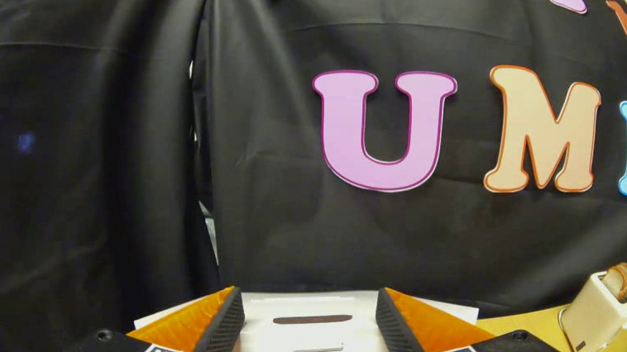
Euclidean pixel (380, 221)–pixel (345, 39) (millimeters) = 469
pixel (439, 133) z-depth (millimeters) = 479
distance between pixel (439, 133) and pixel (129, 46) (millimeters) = 638
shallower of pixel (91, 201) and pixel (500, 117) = pixel (91, 201)
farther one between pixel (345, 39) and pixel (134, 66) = pixel (345, 39)
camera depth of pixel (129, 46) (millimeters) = 351
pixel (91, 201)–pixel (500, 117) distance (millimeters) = 759
